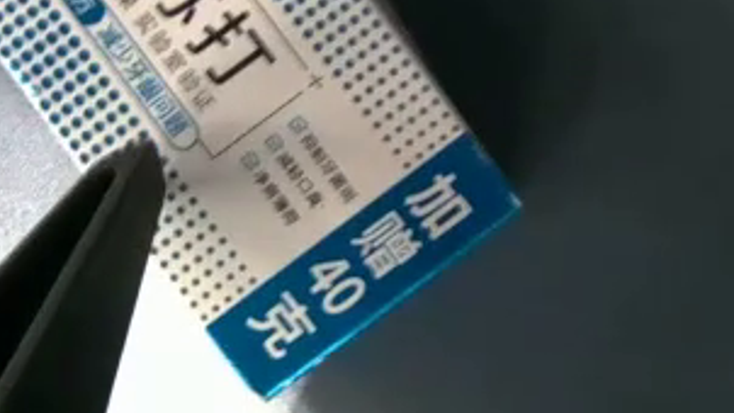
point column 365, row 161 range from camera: 13 cm
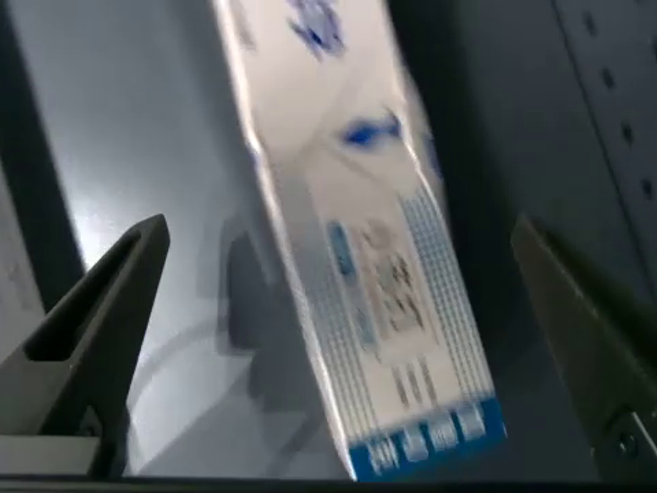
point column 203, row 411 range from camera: 18 cm
